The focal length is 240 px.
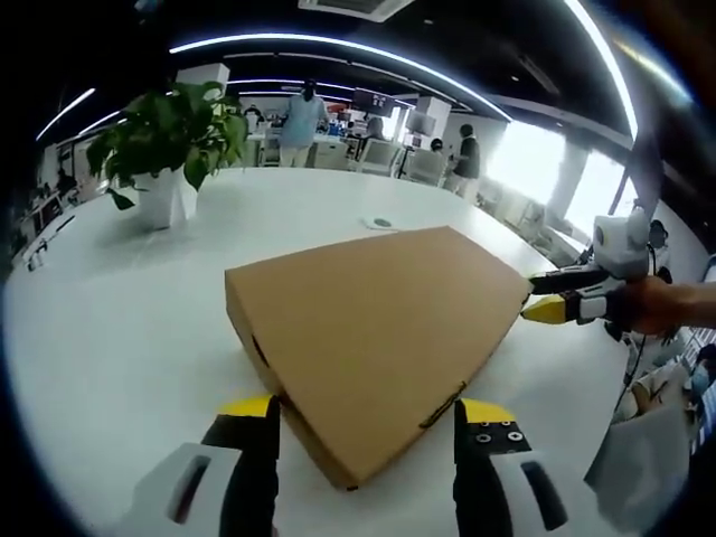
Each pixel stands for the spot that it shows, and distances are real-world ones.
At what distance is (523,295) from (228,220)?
50.1cm

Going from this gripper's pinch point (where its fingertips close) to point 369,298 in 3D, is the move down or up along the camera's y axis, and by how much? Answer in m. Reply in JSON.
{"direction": "up", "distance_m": 0.046}

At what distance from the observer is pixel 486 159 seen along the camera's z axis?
402.6 cm

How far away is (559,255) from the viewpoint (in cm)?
166.7

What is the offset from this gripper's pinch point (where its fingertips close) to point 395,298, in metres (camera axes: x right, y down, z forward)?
(0.020, -0.046, 0.029)

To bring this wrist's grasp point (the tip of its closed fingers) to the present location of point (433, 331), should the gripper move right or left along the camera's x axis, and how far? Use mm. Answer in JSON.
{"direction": "right", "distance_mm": 42}

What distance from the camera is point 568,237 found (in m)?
1.80

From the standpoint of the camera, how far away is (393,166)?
7.830 feet

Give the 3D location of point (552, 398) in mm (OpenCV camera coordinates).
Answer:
(247, 145, 221)

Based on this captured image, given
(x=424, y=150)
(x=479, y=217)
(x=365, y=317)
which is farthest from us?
(x=424, y=150)

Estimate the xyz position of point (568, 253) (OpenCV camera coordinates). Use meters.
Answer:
(1.769, -0.337, 1.510)

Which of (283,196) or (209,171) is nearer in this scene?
(209,171)

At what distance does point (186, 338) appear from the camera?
188 millimetres

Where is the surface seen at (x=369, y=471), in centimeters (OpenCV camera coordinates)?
(0.0, 7.2, 7.4)

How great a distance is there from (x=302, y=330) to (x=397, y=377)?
53 millimetres

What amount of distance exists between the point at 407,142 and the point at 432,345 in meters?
3.70

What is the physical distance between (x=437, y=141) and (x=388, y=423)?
3.33 m

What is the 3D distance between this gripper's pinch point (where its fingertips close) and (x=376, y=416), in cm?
3.4

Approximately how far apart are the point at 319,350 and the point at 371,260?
3.62 inches

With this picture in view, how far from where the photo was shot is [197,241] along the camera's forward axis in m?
0.32

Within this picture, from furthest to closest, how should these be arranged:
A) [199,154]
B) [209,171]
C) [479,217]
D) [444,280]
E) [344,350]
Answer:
[479,217]
[209,171]
[199,154]
[444,280]
[344,350]

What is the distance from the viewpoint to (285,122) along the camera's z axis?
1938 millimetres

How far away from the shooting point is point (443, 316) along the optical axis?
0.496 ft

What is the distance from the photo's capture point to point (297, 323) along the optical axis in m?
0.12

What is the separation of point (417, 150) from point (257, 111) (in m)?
3.74

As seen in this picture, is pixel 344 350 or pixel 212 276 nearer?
pixel 344 350

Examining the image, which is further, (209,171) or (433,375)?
(209,171)
